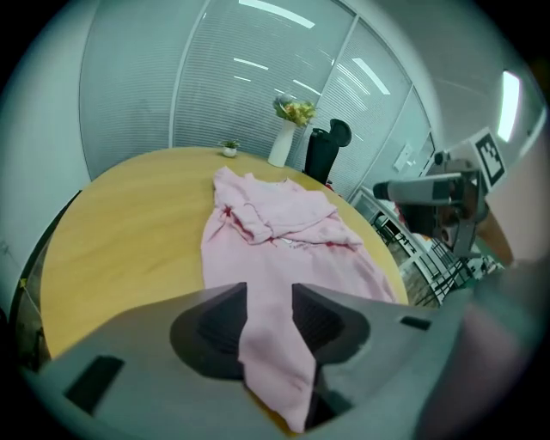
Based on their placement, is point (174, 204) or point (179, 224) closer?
point (179, 224)

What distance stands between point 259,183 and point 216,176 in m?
0.136

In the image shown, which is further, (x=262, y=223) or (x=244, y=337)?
(x=262, y=223)

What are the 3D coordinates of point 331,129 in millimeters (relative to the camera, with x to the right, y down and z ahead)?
(430, -671, 788)

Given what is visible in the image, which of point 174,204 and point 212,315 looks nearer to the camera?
point 212,315

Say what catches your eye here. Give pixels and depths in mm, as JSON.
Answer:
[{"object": "pink cloth", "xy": [284, 223], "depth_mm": 274}]

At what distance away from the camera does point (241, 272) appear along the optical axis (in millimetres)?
161

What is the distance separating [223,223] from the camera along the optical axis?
21.0 cm

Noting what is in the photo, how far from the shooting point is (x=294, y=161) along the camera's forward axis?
1.170 m

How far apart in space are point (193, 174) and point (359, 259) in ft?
1.622

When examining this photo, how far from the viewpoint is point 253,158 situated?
629mm

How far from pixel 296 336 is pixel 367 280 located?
0.201 m

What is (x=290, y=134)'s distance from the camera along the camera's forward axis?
564 mm

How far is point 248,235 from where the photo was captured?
8.41 inches

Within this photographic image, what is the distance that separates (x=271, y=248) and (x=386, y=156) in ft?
6.950

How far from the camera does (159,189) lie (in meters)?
0.231

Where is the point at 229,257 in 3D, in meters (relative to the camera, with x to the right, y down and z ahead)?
(-0.060, 0.052, 0.173)

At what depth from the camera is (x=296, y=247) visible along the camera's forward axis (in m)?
0.237
